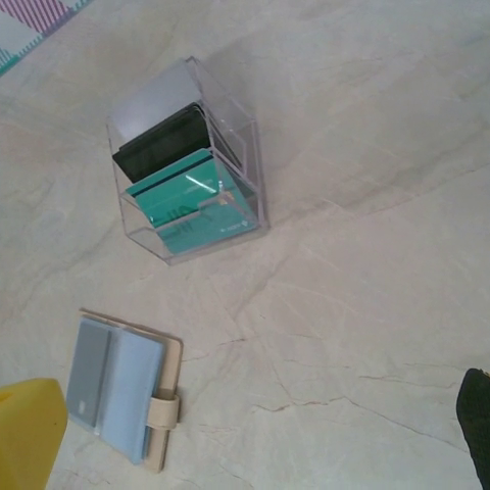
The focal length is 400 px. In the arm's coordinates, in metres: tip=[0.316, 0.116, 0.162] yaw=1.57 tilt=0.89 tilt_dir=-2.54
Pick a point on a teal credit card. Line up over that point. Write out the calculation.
Teal credit card: at (193, 201)
Going straight down, the gripper lands at: (426, 366)
Offset right in the picture: about -0.142 m
Offset up in the picture: about 0.114 m
Picture right, in the arm's axes = (cos(yaw), sin(yaw)) = (cos(1.57), sin(1.57)) = (0.001, 1.000)
Picture up, in the arm's axes = (-sin(yaw), cos(yaw)) = (-1.000, 0.001)
Move = offset right * picture right + offset up * picture up = -0.142 * (0.001, 1.000) + 0.114 * (-1.000, 0.001) = (-0.114, -0.142) m
Target = tip + move = (0.316, 0.116) + (-0.114, -0.142) = (0.202, -0.026) m
Distance to move = sqrt((-0.114)^2 + (-0.142)^2) = 0.182 m
Lined up already (within 0.02 m)? 0.182 >= 0.02, so no
